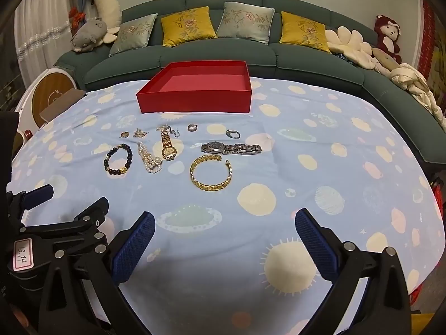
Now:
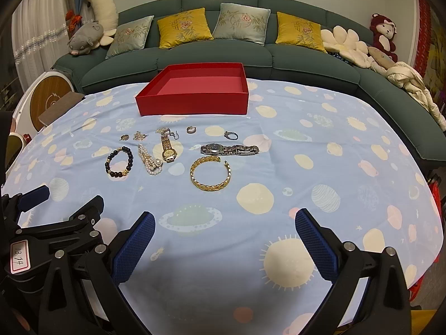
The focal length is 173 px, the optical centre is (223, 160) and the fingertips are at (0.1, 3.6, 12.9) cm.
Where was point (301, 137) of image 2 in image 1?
[305, 136]
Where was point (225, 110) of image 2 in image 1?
[228, 108]
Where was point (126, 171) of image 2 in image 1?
[125, 169]
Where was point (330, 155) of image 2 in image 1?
[334, 156]
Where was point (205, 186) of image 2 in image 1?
[205, 186]
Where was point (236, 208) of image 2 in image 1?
[237, 210]
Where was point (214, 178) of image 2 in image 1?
[215, 177]
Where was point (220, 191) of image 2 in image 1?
[220, 191]
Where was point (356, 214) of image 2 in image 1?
[360, 217]
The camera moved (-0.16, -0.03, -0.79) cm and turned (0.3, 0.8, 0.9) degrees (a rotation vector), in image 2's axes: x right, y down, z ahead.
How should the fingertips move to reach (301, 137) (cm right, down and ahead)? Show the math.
Match in image 1: (305, 136)
Lens distortion: small
Without the rotation = (305, 136) rotated by (-0.3, -0.8, -0.9) degrees = (302, 136)
Shift in x = 302 - 301 = 1 px, too small to triangulate
Depth by eye: about 29.7 cm
Right of the camera: about 14.6 cm
Down from the camera: about -4.3 cm
Offset = (right, down, depth) - fingertips = (14.6, -4.3, 29.7) - (0.1, 3.6, 12.9) = (14.5, -7.9, 16.8) cm
If I closed now, would that point be between the fingertips? no
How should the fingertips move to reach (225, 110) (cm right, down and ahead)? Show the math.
Match in image 1: (228, 108)
Lens distortion: small
Without the rotation = (228, 108) rotated by (-0.3, -0.8, -0.9) degrees = (225, 109)
Shift in y = 109 - 110 = -1 px, too small to triangulate
Depth by eye: about 33.8 cm
Right of the camera: about 0.4 cm
Down from the camera: about -10.2 cm
Offset = (right, down, depth) - fingertips = (0.4, -10.2, 33.8) - (0.1, 3.6, 12.9) = (0.3, -13.8, 20.9) cm
If I closed now, would that point be between the fingertips? no
